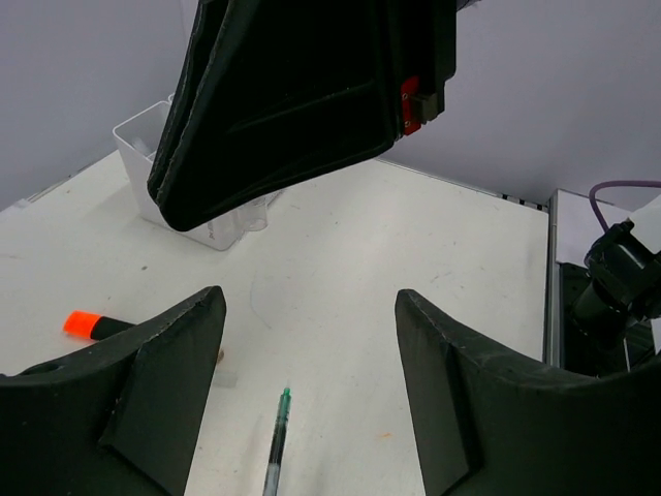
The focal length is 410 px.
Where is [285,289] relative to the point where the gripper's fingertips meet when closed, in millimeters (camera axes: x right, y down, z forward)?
(-41, 30, 353)

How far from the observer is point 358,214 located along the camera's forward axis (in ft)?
2.023

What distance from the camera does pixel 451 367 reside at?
0.083 metres

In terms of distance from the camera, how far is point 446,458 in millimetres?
88

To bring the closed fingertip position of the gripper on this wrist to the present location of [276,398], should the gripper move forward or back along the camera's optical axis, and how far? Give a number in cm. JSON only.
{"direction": "forward", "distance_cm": 25.5}

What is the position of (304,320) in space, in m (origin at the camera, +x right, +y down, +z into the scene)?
(-0.022, 0.080, 0.473)

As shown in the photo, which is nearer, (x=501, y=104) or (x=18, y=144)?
(x=18, y=144)

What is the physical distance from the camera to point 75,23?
581 millimetres

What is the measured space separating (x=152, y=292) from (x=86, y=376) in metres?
0.443

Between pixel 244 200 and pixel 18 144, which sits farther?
pixel 18 144

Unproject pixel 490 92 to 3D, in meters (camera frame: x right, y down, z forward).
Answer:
(0.265, -0.252, 0.638)

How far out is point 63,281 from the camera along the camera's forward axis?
480 millimetres

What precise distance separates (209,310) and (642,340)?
56.5 centimetres

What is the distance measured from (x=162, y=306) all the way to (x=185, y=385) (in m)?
0.388

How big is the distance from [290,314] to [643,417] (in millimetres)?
448

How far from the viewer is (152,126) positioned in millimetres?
520

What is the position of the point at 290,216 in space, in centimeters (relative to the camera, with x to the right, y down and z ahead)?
(-4.7, -5.2, 59.9)

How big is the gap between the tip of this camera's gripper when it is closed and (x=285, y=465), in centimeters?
27.6

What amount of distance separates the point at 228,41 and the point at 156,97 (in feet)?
2.515

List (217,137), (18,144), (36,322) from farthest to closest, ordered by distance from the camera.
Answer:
(18,144) → (36,322) → (217,137)

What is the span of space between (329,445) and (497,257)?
0.359 meters

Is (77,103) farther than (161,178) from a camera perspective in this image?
Yes

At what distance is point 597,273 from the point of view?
43.3 centimetres

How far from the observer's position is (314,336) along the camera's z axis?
0.459 metres

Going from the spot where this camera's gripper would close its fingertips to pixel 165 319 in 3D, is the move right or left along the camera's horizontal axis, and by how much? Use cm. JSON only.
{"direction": "left", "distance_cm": 3.7}

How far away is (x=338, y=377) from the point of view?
0.426 metres

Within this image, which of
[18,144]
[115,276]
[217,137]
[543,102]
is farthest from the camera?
[543,102]
